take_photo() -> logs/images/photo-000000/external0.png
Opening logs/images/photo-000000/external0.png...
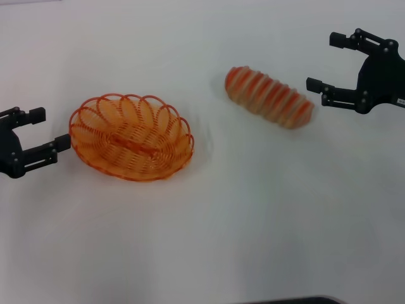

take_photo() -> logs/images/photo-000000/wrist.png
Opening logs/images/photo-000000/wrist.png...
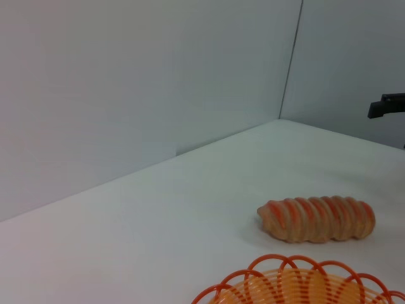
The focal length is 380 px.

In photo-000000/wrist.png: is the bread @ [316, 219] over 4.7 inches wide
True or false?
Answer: false
